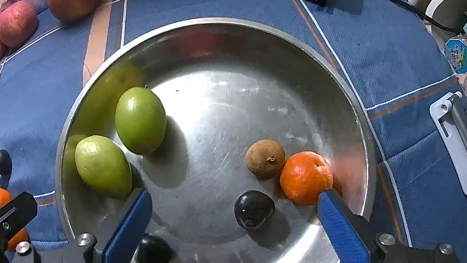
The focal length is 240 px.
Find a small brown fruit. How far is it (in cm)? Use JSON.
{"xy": [265, 158], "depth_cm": 14.7}
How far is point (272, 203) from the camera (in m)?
0.144
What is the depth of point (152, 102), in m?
0.157
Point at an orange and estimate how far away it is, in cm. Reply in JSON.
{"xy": [306, 178], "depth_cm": 13.5}
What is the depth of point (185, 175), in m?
0.167
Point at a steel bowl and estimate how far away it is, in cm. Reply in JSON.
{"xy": [356, 109], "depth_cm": 14.6}
